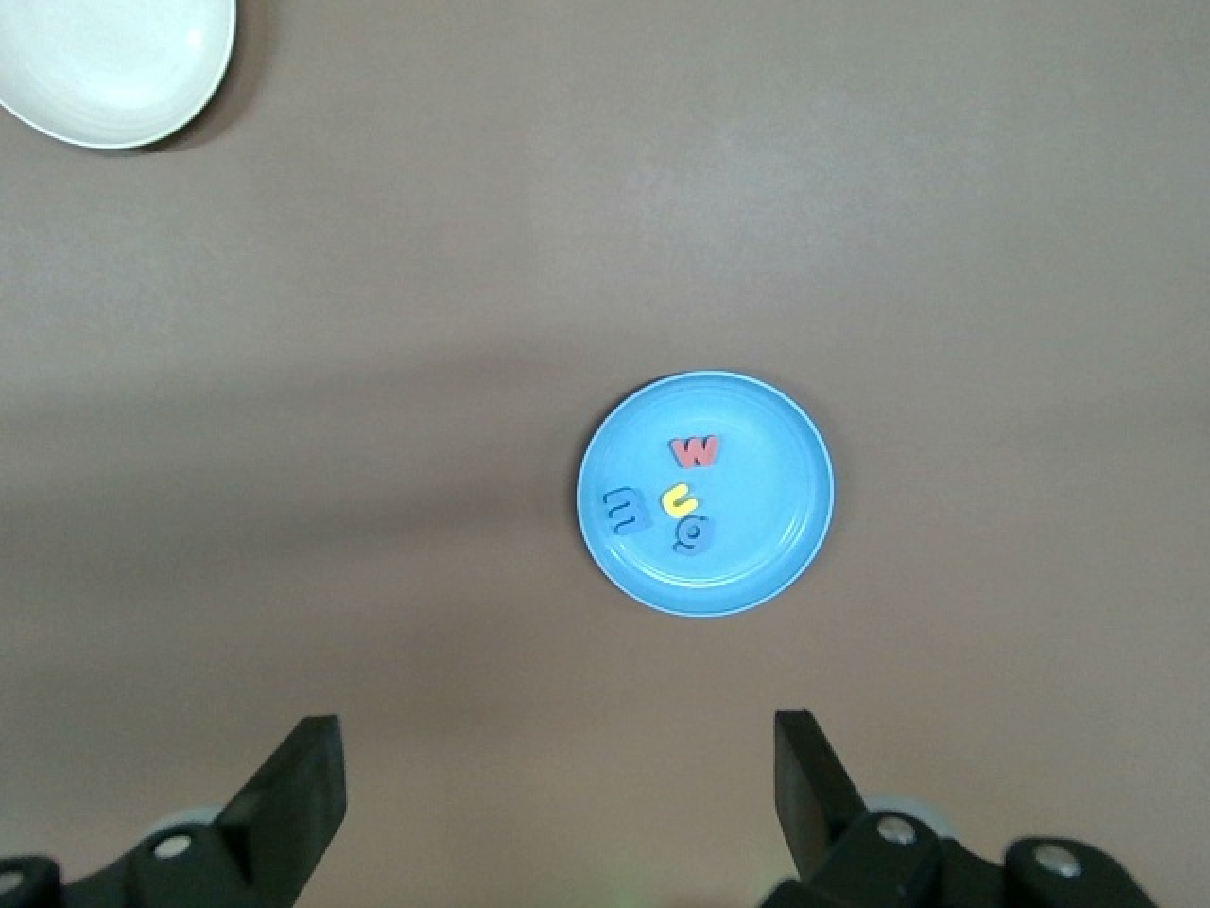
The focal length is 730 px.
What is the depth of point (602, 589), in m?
0.609
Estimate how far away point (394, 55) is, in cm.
51.0
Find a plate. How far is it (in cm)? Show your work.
Location: (708, 487)
Edges: (577, 493), (832, 493)
Apparent size = 832 - 577 = 255 px
Actual size: about 19.8 cm
Depth = focal length * actual size / apparent size = 730 * 19.8 / 255 = 56.7 cm
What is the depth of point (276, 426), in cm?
57.6
